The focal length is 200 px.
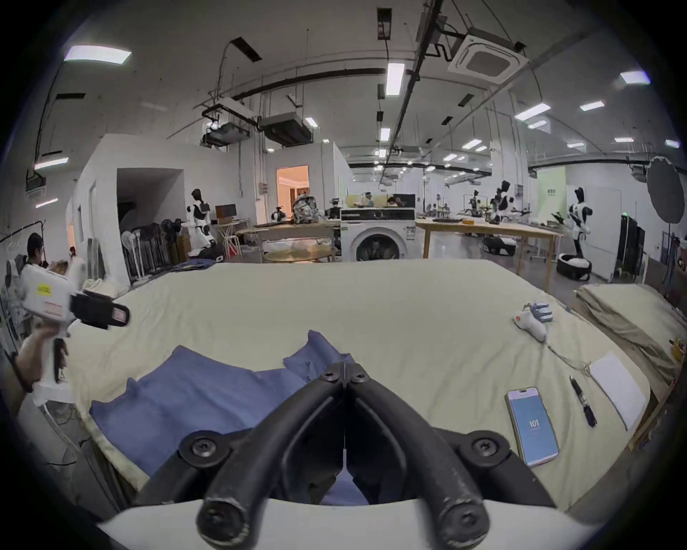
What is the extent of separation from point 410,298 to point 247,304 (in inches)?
21.68

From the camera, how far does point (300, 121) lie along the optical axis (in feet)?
15.003

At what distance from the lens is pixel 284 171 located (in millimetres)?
6087

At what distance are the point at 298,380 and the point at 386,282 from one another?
1.804 ft

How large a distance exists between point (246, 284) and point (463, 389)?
0.861 meters

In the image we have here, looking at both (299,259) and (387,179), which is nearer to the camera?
(299,259)

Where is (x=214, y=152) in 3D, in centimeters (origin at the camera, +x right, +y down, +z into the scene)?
(-376.2, -358.1, 446.2)

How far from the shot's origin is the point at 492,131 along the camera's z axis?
14.040ft

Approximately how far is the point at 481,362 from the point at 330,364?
1.033 ft

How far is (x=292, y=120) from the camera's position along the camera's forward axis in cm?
419.8

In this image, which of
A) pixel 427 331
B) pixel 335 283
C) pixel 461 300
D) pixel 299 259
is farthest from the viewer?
pixel 299 259

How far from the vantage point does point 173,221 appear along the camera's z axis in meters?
3.927

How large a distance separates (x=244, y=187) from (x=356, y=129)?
16.925 ft

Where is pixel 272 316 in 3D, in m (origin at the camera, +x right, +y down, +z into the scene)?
(-0.209, 0.122, 0.571)

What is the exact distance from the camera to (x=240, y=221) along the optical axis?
16.147ft

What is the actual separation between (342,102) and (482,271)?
831.1cm

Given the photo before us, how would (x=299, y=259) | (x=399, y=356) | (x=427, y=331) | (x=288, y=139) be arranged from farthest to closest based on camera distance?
(x=288, y=139)
(x=299, y=259)
(x=427, y=331)
(x=399, y=356)

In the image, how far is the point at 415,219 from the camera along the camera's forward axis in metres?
1.480

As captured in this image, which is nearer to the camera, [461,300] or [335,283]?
[461,300]

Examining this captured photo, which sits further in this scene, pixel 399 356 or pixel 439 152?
pixel 439 152

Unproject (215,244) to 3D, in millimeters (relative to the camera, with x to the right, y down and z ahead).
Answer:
(-2532, -612, 3503)

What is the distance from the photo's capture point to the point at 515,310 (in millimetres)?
487

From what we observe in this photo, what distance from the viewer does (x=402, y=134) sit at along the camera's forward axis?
6.938 m
